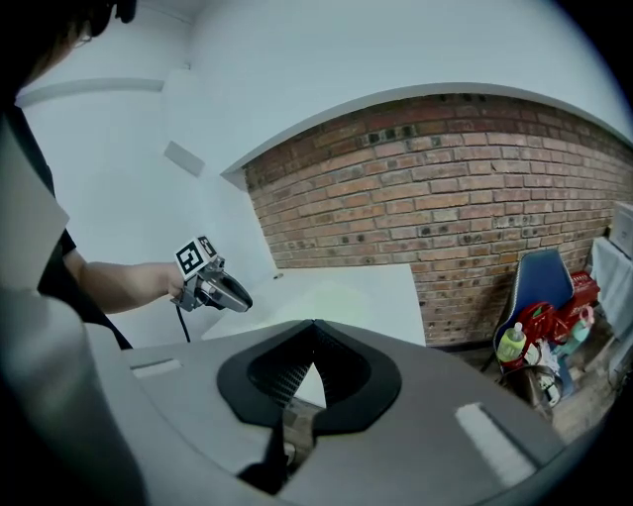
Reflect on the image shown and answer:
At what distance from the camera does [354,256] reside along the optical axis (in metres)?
0.733

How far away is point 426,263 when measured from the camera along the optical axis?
599mm

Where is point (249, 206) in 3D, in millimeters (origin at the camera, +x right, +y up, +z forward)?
(-408, 281, 829)

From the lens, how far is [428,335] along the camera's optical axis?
30.12 inches

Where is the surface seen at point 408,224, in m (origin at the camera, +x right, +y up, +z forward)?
(0.391, 0.120, 0.564)

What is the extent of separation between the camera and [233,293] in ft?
0.976

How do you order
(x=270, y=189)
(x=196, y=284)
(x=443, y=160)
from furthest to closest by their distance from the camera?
(x=270, y=189)
(x=443, y=160)
(x=196, y=284)

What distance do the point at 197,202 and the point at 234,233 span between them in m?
0.286

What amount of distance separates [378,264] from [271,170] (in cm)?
73.0

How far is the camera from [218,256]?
31.5 centimetres

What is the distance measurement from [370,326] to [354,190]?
525 mm

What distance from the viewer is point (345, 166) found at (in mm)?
566

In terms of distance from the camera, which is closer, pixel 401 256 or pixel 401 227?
pixel 401 227

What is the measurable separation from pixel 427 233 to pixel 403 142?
383 millimetres

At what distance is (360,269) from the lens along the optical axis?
710 millimetres

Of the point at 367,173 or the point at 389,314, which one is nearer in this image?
the point at 389,314

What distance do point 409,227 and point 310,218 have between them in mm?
464

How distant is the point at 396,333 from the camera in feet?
1.173

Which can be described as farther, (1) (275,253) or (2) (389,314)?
(1) (275,253)

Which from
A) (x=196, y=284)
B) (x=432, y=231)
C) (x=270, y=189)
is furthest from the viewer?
(x=270, y=189)

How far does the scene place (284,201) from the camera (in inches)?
29.49

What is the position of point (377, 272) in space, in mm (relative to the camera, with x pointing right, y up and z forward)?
(279, -91, 643)

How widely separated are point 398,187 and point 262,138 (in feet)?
1.922
